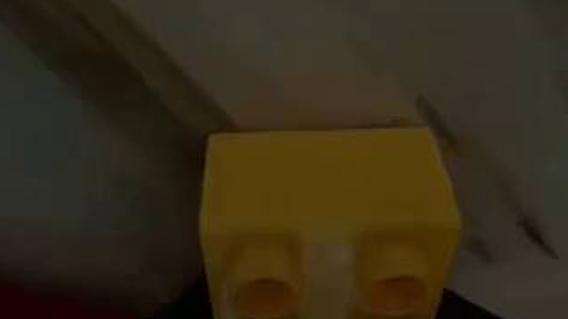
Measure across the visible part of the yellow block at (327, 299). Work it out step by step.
True size ≈ 3.1 cm
Endpoints: (211, 302), (438, 297)
Apparent size = √((438 - 211)² + (302 - 297)²) = 227 px
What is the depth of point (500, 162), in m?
0.09
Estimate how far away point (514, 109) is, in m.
0.08
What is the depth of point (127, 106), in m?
0.08
